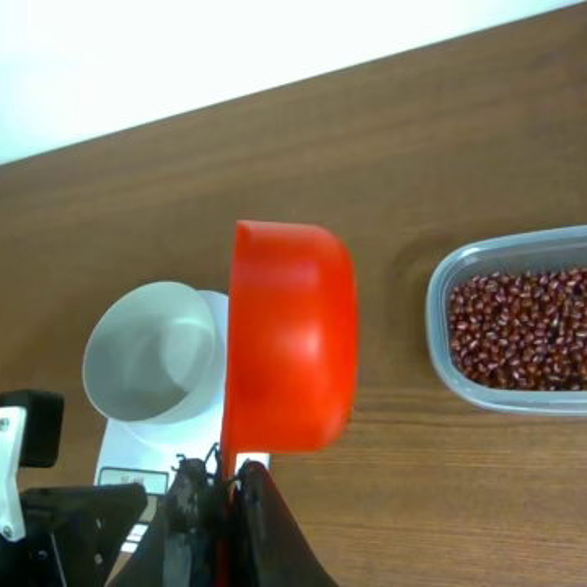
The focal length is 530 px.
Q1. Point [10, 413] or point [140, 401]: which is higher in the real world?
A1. Point [10, 413]

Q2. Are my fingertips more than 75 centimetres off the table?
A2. No

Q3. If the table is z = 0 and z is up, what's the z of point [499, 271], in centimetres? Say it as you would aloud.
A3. Five centimetres

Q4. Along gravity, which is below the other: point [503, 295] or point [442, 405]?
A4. Point [442, 405]

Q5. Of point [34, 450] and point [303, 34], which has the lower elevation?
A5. Point [303, 34]

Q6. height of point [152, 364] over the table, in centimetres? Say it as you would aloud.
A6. Four centimetres

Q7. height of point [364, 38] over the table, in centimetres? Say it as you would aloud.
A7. Three centimetres

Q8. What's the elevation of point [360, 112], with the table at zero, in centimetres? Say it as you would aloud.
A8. Zero centimetres

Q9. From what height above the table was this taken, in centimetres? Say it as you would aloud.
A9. Forty-one centimetres

